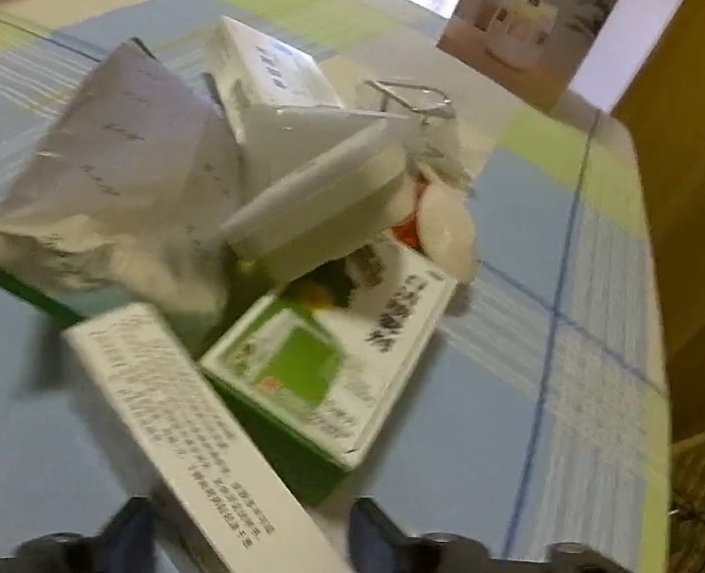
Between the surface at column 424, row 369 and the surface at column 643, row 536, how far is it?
around 134 millimetres
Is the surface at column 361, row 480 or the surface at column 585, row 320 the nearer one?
the surface at column 361, row 480
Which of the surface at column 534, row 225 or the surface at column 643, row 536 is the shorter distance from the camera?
the surface at column 643, row 536
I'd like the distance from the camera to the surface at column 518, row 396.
around 263 millimetres
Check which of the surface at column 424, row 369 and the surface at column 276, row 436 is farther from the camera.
the surface at column 424, row 369
